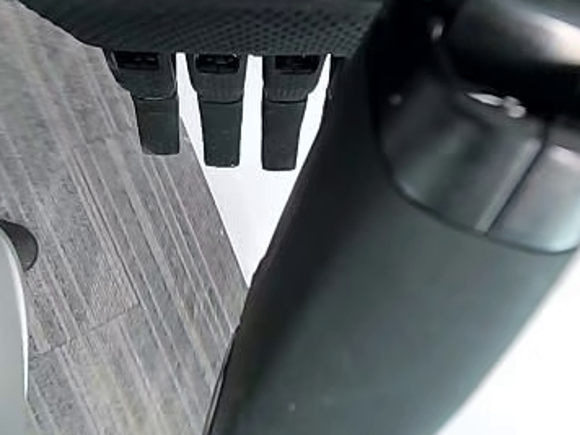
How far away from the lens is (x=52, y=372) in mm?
559

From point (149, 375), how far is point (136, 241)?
175 millimetres

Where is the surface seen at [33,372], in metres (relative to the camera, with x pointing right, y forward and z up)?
(-0.298, 0.547, -0.179)

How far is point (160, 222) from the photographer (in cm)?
64.2

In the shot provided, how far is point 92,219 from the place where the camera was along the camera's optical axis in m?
0.592

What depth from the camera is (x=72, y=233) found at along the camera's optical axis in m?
0.578

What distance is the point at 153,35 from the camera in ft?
0.258

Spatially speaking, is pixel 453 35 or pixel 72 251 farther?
pixel 72 251

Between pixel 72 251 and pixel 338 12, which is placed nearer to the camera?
pixel 338 12

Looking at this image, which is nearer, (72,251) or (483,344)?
(483,344)

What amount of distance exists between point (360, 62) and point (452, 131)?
11mm

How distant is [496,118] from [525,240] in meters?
0.013

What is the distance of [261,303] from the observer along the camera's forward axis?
2.32 inches

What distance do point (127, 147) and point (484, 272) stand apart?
0.624 metres

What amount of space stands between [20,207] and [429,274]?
1.964ft

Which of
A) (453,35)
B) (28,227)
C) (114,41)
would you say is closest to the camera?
(453,35)

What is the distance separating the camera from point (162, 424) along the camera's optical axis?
2.072 ft

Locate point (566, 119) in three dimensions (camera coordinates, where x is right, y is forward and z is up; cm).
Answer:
(2.4, 4.5, 0.9)

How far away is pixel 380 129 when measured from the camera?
4.5cm

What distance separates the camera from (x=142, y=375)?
619mm

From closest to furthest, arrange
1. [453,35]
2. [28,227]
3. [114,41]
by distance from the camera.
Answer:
1. [453,35]
2. [114,41]
3. [28,227]

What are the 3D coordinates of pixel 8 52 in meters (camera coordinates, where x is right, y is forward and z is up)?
(-0.333, 0.544, 0.196)
